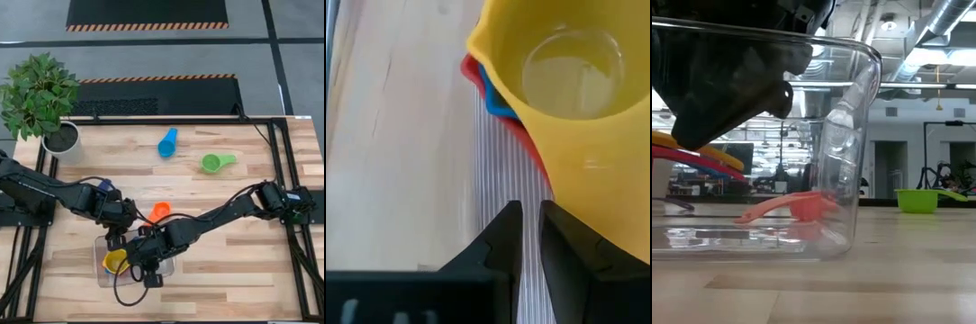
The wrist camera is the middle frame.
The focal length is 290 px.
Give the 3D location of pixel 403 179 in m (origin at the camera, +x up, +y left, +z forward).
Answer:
(-0.011, 0.053, 0.188)

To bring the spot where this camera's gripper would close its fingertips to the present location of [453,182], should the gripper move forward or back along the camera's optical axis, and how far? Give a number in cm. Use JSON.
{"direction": "forward", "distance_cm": 7.2}

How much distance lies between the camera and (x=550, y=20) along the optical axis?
4.81 inches

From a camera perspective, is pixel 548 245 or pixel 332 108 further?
pixel 332 108

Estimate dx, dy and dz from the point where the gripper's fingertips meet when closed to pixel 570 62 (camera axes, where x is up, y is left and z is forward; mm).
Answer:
(65, -21, 25)

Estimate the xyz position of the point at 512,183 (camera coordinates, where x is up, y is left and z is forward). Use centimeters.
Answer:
(-1.3, -1.5, 17.2)

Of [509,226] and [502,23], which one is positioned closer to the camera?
[509,226]

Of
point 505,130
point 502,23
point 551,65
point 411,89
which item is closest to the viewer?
point 502,23

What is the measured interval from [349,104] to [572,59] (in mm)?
153

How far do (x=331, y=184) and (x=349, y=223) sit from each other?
0.030 meters

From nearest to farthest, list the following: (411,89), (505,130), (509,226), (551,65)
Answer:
1. (509,226)
2. (551,65)
3. (505,130)
4. (411,89)

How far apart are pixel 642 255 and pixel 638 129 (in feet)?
0.145

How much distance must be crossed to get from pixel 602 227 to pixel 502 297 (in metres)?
0.066

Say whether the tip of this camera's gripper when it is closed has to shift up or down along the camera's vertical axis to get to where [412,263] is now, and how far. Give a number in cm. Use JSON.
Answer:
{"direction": "down", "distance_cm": 4.2}

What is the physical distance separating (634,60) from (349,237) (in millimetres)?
188

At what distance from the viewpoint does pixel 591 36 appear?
12.4 cm

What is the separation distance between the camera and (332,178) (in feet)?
0.657

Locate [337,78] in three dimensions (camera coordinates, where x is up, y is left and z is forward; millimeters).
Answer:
(59, 106, 213)

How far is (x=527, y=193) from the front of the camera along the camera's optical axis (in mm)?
169

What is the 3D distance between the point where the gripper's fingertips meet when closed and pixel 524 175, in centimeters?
6.4

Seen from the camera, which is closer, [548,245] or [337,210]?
[548,245]

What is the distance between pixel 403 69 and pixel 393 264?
127 mm

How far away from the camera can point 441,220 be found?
7.01 inches

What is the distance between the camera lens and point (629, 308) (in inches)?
1.78

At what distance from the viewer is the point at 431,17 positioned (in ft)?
0.665

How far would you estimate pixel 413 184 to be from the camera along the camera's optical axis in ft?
0.611

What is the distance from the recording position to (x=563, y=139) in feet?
0.332
